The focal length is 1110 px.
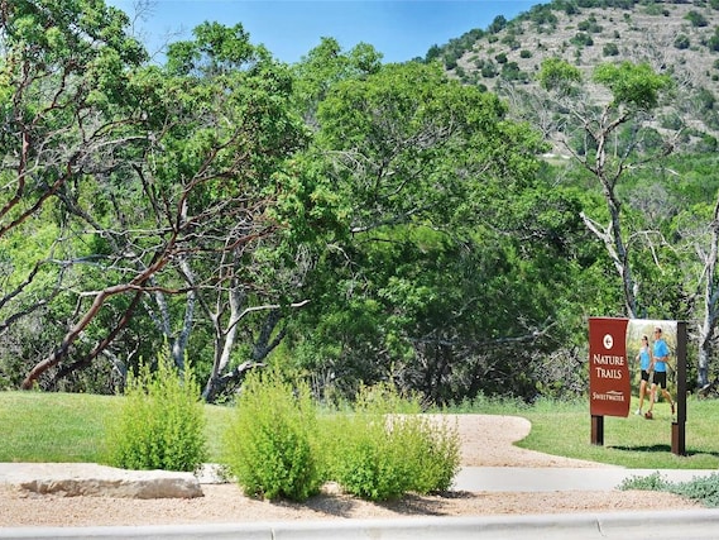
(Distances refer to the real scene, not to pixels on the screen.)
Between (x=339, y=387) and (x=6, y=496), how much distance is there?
1932 cm

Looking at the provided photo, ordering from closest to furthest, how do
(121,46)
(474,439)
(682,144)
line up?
(474,439) < (121,46) < (682,144)

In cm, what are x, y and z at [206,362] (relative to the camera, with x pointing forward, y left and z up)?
(3102, 427, -257)

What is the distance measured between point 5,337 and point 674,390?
19.1 metres

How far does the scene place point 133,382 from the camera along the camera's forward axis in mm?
11099

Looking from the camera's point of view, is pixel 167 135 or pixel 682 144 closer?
pixel 167 135

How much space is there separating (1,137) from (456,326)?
41.8ft

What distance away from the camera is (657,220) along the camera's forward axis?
3943 cm

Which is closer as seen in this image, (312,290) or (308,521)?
(308,521)

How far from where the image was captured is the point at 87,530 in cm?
878

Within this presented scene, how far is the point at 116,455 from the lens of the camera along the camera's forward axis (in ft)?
36.1

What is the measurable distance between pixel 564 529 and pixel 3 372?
2234cm

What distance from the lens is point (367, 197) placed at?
28547 mm

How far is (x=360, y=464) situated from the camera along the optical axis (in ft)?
34.7

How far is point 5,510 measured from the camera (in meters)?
9.43

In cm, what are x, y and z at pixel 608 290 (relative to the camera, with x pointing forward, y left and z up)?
(3264, -735, -60)

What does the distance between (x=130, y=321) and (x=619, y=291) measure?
1429 cm

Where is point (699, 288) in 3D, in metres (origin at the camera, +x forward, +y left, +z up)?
(33.84, -10.42, -0.58)

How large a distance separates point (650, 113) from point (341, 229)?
437 inches

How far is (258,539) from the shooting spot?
29.7ft

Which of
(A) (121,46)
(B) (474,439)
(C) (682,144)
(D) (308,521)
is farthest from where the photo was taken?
(C) (682,144)

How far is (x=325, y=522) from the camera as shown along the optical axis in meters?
9.50

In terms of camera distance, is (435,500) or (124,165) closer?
(435,500)
